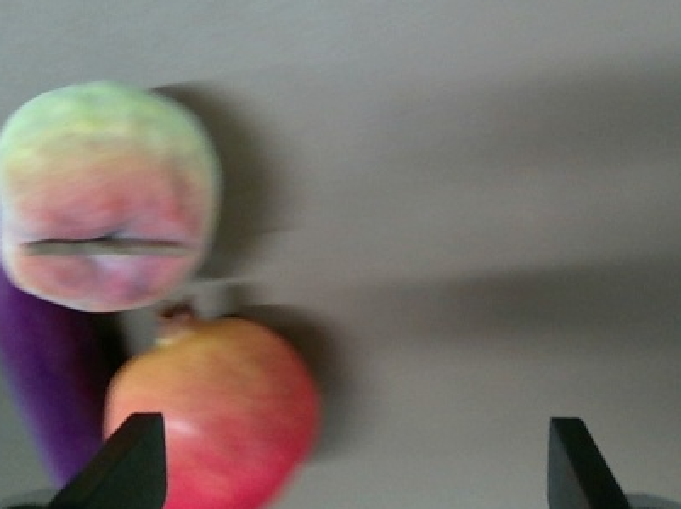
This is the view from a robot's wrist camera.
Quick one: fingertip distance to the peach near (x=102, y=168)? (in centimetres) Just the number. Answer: 11.4
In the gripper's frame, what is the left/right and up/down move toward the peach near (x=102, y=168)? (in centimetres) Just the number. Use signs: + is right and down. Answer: (-8.3, -6.2)
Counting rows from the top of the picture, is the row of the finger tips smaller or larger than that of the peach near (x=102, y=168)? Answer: larger
